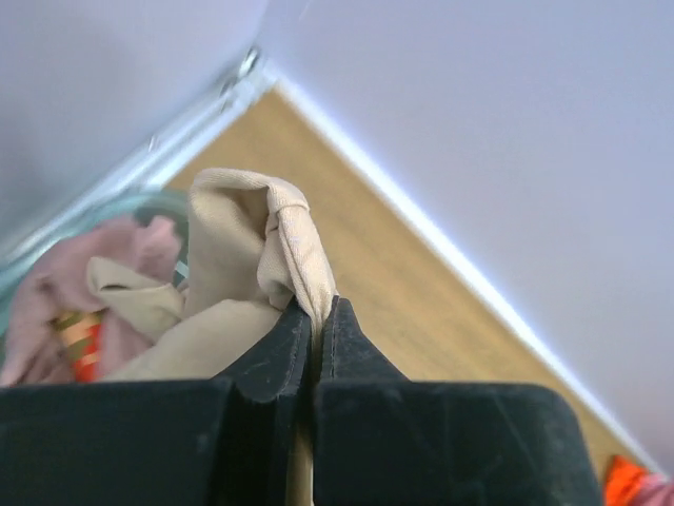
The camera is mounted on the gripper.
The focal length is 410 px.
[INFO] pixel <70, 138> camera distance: 329 mm
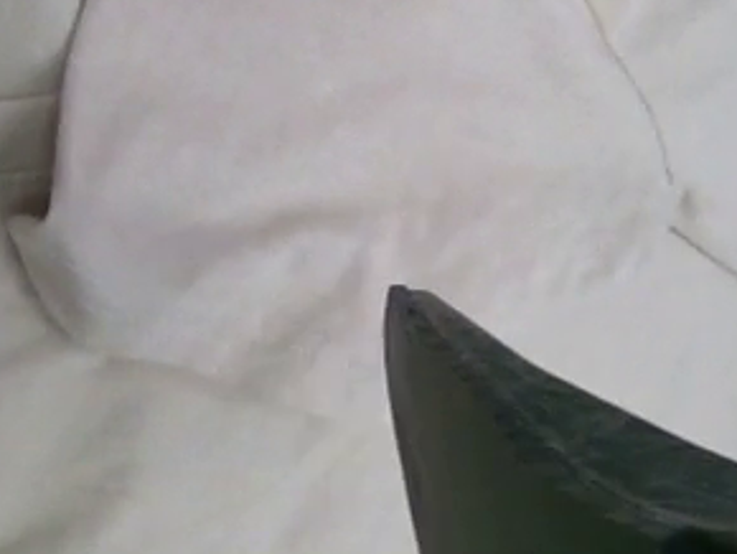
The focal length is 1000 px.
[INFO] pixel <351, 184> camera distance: 264 mm
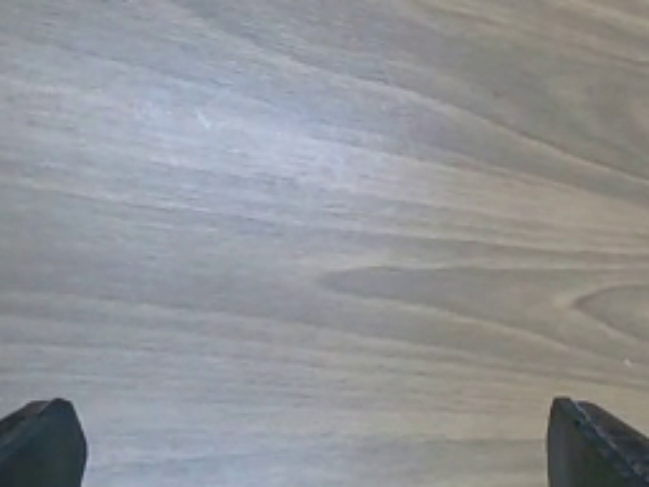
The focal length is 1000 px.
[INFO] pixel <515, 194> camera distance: 300 mm
